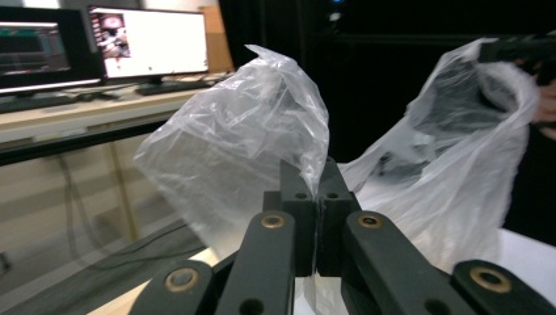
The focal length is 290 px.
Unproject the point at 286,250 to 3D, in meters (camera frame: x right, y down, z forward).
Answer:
(0.002, 0.020, 0.062)

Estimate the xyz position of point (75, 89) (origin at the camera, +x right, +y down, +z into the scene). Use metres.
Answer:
(-1.045, -0.350, 1.454)

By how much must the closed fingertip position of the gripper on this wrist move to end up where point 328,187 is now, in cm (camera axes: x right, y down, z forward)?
(0.6, 0.1, -2.7)

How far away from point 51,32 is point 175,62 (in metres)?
0.59

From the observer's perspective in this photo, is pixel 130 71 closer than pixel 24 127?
No

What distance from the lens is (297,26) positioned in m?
1.46

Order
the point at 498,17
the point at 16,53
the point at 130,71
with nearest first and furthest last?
the point at 498,17, the point at 16,53, the point at 130,71

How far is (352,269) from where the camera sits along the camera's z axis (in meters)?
0.07

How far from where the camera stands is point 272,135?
0.12m

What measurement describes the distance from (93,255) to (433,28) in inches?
74.28

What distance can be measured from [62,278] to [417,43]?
6.099ft

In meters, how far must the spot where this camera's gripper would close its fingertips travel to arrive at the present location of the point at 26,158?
0.99

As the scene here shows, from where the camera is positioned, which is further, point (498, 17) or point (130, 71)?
point (130, 71)

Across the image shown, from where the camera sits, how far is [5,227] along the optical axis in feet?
3.57

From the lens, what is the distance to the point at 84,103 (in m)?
1.33

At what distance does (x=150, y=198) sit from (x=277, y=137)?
5.677ft

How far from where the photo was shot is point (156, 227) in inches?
64.58

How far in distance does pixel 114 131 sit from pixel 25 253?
104.6cm

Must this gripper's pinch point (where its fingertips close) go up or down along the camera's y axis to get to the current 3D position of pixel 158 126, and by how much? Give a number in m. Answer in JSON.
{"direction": "up", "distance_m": 0.123}

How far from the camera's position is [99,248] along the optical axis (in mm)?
1470

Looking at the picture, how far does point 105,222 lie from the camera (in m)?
1.65

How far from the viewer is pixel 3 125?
1014mm

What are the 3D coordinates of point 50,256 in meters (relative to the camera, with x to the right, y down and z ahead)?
(-1.141, 0.495, 1.413)

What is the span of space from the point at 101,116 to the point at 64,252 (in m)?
0.78

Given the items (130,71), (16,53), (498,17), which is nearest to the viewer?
(498,17)

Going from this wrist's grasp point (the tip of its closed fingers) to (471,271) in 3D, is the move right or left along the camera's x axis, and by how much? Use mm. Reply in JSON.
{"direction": "right", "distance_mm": 29}

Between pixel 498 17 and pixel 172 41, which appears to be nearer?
pixel 498 17
